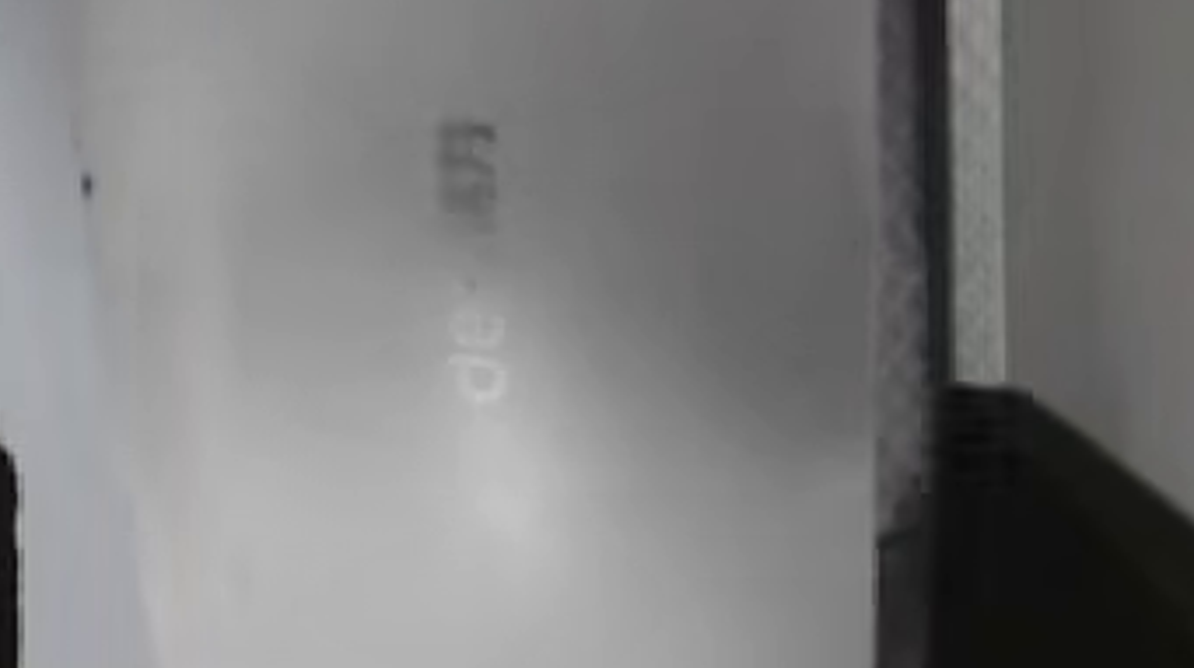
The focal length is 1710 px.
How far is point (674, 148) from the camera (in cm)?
12.9
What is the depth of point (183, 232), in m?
0.133
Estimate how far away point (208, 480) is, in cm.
14.0
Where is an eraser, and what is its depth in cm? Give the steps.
Location: (456, 75)
Opposite edges: (85, 132), (873, 128)
Span in pixels = √((873 − 85)² + (132 − 128)²) = 788 px
True span ≈ 6.0 cm
Distance from the camera = focal length × true span ÷ span in pixels = 1710 × 6.0 ÷ 788 = 13.0 cm
